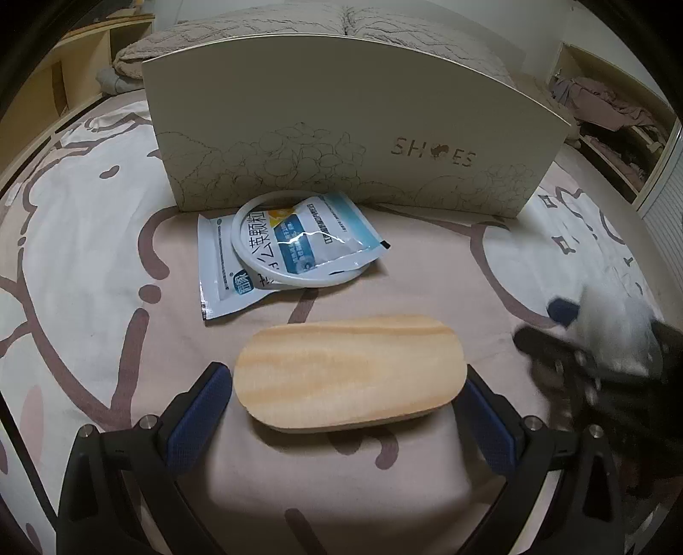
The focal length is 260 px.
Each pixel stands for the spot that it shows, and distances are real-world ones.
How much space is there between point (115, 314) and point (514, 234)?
0.290 meters

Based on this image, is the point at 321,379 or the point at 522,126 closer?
the point at 321,379

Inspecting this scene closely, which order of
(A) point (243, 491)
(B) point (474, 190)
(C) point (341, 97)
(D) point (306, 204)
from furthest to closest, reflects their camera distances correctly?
(B) point (474, 190) > (D) point (306, 204) > (C) point (341, 97) > (A) point (243, 491)

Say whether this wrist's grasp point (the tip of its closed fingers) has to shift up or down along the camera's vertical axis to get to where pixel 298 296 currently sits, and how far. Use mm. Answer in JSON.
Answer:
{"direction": "up", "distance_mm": 33}

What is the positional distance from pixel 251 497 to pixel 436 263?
15.3 cm

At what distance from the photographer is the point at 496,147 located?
0.143 metres

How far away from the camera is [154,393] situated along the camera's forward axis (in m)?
0.085

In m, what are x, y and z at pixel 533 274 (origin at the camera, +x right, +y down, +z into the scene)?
(0.149, -0.014, 0.160)

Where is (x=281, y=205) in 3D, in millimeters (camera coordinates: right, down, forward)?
(-36, -55, 157)

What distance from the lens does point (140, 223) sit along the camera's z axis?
141mm

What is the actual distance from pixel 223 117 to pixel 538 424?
0.195 metres

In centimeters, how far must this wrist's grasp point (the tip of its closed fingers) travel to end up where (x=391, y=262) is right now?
6.2

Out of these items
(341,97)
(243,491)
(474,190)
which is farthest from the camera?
(474,190)

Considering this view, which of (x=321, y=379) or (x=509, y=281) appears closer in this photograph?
(x=321, y=379)

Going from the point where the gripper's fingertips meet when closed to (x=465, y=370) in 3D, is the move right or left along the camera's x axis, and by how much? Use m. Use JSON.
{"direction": "right", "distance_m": 0.048}

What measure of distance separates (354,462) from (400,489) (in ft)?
0.072

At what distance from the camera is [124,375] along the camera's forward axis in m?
0.085

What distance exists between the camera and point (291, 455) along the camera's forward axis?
0.273 feet

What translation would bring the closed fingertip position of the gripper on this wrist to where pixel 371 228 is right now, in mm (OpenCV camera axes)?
(18, -71, 11)

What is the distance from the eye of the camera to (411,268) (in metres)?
0.145

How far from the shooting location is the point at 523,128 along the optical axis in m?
0.126

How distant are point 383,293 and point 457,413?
0.069m

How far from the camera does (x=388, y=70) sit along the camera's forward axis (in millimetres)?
99

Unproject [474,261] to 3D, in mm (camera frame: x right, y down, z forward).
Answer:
(89, -21, 157)

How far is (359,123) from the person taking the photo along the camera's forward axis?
5.03 inches

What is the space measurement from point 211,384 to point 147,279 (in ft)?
0.257

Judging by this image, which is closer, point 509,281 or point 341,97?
point 341,97
